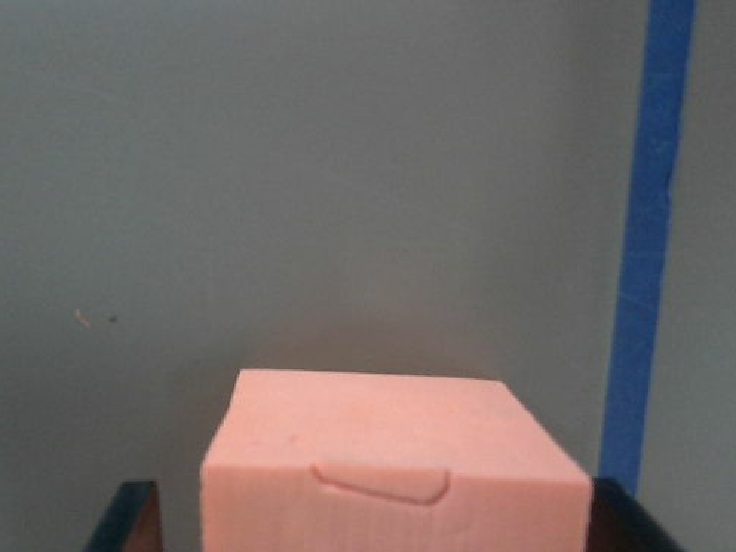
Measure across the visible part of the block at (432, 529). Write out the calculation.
Real size ≈ 5.9 cm
Edge pixels: (204, 529), (585, 529)
Size in the image = 585 - 204 = 381 px
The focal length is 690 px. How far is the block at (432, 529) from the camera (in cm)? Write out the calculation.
Distance = focal length * real size / size in the image = 690 * 5.9 / 381 = 10.7 cm
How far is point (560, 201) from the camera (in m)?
0.154
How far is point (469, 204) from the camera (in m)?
0.155
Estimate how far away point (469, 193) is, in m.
0.154
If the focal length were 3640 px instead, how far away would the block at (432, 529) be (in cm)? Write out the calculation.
Distance = focal length * real size / size in the image = 3640 * 5.9 / 381 = 56.4 cm
